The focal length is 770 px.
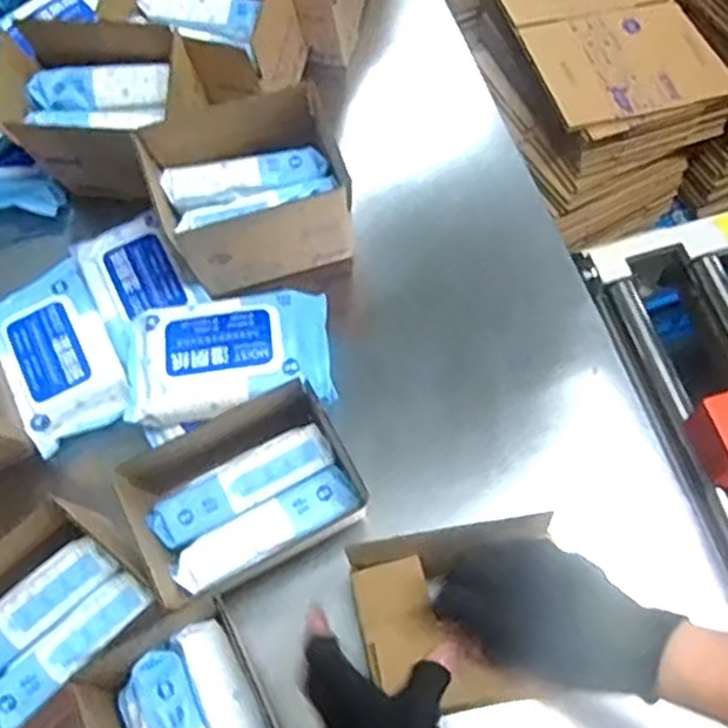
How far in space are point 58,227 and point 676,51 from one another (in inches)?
29.48

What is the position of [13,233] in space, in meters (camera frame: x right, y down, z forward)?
(-0.383, -0.143, 0.848)

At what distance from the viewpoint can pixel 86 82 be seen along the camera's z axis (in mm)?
763

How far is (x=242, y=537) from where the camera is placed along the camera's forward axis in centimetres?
59.2

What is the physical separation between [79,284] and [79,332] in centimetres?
5.5

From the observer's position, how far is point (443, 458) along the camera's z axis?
72.8 centimetres

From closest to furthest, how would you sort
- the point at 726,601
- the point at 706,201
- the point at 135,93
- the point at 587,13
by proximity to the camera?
the point at 726,601 < the point at 135,93 < the point at 587,13 < the point at 706,201

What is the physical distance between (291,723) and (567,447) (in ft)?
1.142

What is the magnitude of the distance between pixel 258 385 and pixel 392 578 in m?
0.208

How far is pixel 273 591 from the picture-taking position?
0.684 meters

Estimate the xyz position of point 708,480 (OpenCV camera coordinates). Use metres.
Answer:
(0.322, 0.109, 0.715)

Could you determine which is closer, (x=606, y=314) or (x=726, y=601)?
(x=726, y=601)

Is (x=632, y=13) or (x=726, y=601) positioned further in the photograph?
(x=632, y=13)

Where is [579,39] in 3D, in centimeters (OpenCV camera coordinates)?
(25.9, -39.1, 92.4)

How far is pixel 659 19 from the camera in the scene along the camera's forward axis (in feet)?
3.109

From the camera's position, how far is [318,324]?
0.706 metres

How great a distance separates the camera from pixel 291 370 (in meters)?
0.673

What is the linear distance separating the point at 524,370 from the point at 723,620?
0.924 feet

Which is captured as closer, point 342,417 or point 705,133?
point 342,417

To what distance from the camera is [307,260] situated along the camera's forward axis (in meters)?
0.755

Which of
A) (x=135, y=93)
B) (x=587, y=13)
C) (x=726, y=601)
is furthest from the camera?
(x=587, y=13)

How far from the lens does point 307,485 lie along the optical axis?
0.600 m

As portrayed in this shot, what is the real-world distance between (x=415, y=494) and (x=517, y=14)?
0.603 m
